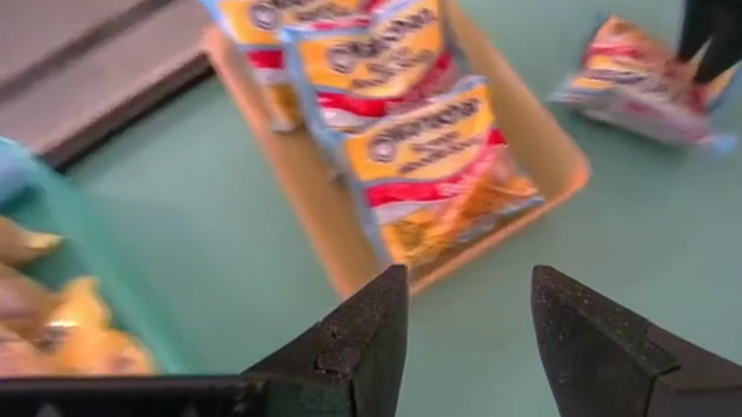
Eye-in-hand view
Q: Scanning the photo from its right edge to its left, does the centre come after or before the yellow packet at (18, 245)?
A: Before
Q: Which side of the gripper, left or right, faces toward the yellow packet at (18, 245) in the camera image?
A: Left
